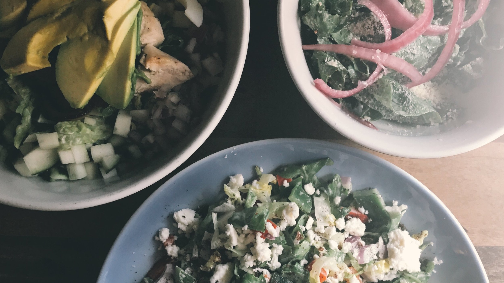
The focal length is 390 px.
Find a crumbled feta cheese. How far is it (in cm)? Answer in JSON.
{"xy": [403, 252], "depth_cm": 26.7}
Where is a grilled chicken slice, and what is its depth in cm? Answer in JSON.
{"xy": [161, 70], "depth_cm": 22.3}
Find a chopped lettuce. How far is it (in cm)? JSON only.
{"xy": [82, 132], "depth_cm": 22.7}
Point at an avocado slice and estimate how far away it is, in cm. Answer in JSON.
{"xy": [121, 74], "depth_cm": 20.2}
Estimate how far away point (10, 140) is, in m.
0.23
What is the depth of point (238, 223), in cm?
26.1
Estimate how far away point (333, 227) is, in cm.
26.7
